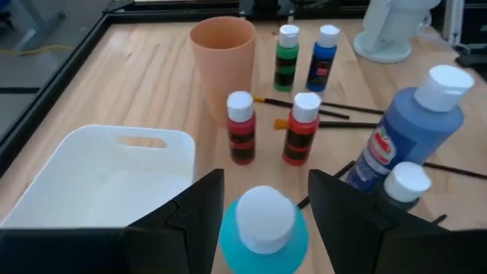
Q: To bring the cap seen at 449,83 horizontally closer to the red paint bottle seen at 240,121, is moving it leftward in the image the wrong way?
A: No.
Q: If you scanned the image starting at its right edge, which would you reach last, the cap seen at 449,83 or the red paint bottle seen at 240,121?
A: The red paint bottle.
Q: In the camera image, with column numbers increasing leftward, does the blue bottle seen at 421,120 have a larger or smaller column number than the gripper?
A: Smaller.
